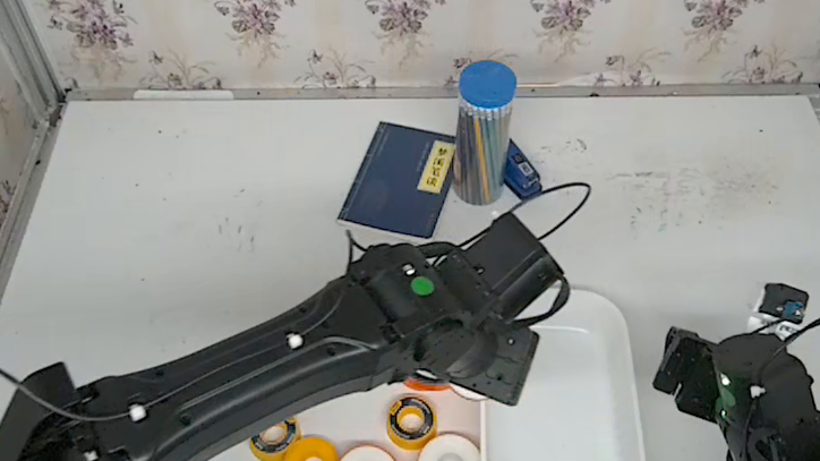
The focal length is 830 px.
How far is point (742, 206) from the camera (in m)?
1.109
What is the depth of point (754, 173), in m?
1.144
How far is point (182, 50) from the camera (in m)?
1.218
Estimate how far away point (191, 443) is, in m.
0.456
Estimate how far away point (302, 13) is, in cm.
117.2
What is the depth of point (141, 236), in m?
1.074
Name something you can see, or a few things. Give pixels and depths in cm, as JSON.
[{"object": "yellow black tape roll", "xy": [411, 423], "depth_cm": 90.4}]
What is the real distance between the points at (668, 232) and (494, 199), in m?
0.232
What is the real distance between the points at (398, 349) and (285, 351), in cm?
7.3
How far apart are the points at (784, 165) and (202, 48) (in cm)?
84.7
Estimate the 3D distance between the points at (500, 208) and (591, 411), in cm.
30.3
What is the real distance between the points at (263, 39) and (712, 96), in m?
0.674
